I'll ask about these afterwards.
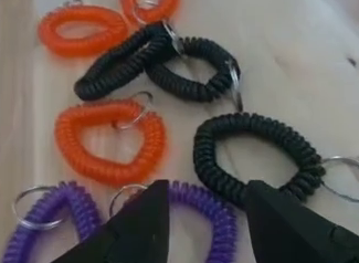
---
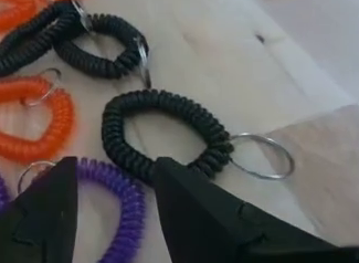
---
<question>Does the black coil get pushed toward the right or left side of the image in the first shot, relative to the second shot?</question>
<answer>right</answer>
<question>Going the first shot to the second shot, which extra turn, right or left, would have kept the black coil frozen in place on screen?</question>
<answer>left</answer>
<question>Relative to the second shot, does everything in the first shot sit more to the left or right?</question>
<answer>right</answer>
